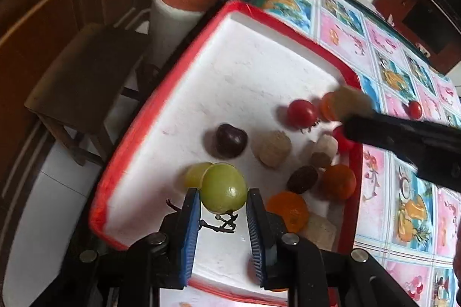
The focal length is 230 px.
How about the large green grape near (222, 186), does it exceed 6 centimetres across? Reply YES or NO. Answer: NO.
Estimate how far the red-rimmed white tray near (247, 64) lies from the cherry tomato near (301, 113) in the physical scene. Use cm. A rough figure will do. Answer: Roughly 9 centimetres.
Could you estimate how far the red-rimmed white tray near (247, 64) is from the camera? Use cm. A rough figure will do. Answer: Roughly 25 centimetres.
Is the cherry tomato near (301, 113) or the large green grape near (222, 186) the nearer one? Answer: The large green grape.
